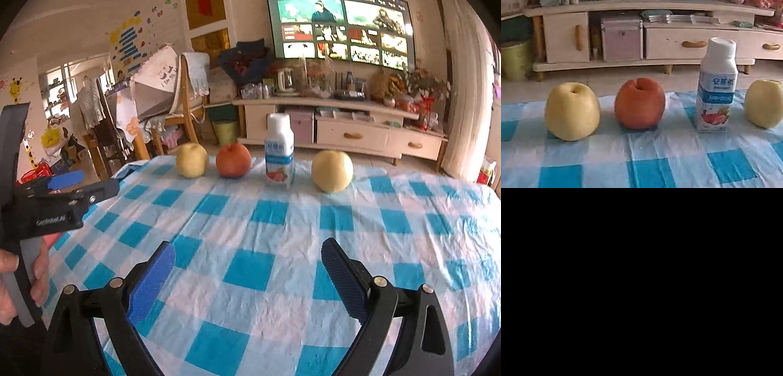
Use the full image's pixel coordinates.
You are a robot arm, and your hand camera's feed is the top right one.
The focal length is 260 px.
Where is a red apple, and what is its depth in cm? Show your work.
Location: (640, 103)
Opposite edges: (640, 77), (640, 130)
Span in the image = 130 - 77 = 53 px
True span ≈ 7.6 cm
Depth = focal length * true span / span in the image = 260 * 7.6 / 53 = 37.3 cm
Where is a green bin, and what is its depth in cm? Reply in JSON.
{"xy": [513, 59], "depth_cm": 144.0}
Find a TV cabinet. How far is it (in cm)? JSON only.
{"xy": [665, 34], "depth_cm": 133.0}
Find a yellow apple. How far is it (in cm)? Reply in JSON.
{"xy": [572, 111], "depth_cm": 33.4}
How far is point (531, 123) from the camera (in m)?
0.409
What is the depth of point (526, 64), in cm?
148.6
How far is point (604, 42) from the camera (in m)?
1.324
